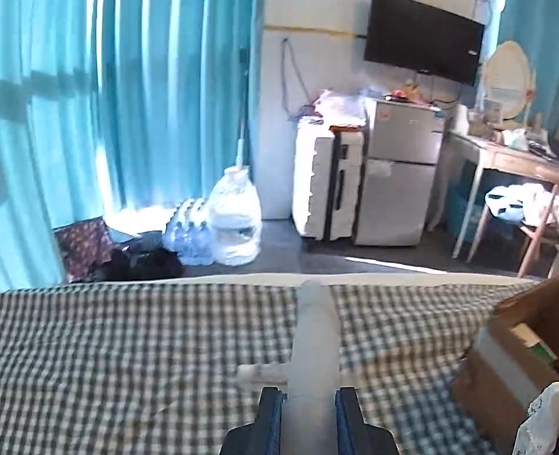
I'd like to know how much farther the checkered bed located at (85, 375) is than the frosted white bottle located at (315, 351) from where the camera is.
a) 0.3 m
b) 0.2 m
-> a
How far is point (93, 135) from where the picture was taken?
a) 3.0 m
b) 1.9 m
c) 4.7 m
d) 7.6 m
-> b
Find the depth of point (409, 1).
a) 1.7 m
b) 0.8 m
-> a
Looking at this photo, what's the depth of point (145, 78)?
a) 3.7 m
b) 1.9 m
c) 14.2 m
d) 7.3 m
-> b
